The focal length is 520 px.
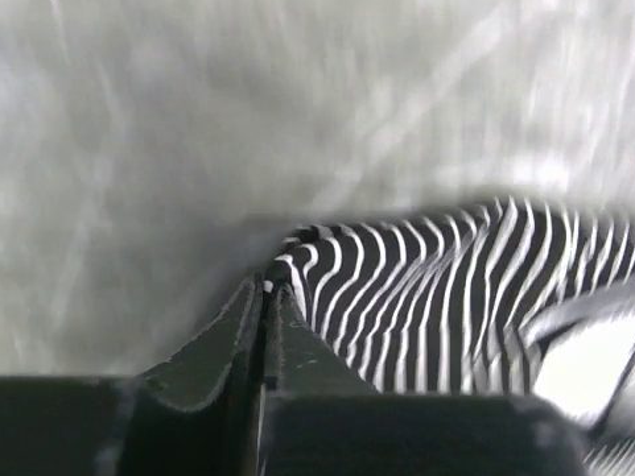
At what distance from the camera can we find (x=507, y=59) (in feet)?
0.659

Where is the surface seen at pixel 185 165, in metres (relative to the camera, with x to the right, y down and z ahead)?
(-0.043, -0.023, 0.164)

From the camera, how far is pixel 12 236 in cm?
15.1

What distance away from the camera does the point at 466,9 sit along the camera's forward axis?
0.183m

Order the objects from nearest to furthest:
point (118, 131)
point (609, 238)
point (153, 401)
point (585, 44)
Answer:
point (153, 401) → point (118, 131) → point (585, 44) → point (609, 238)

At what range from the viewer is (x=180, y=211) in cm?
17.1

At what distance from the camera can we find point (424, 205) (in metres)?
0.215

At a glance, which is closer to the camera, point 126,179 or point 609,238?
point 126,179

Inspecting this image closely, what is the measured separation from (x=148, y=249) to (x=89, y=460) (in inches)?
5.83

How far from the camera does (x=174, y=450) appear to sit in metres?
0.047

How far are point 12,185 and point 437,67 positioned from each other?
0.482 ft

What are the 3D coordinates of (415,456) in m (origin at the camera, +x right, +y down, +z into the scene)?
(0.006, 0.013, 0.032)

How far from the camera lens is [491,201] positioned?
23.0 cm

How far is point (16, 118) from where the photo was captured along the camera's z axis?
138mm

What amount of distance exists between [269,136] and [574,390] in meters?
0.269

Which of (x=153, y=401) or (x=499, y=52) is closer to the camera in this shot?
(x=153, y=401)

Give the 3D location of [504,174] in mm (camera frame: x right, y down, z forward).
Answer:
(81, -27, 227)

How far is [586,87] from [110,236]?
7.97 inches

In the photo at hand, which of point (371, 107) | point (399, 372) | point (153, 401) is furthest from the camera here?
point (399, 372)

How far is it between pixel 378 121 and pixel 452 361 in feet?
0.444

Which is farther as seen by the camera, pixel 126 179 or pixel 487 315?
pixel 487 315

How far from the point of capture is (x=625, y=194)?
26.9 cm

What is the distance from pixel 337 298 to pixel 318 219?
1.41 inches
